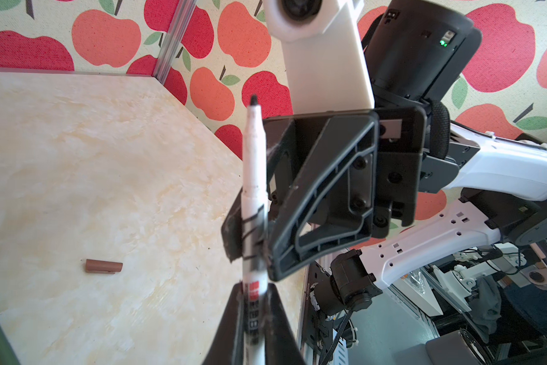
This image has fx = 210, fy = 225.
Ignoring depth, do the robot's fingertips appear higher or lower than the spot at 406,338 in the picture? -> higher
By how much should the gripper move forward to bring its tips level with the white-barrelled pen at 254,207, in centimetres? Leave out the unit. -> 0.5
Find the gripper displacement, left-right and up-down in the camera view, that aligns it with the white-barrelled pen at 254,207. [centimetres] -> right 0.0, up 4.0
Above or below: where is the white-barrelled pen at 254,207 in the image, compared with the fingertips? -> above
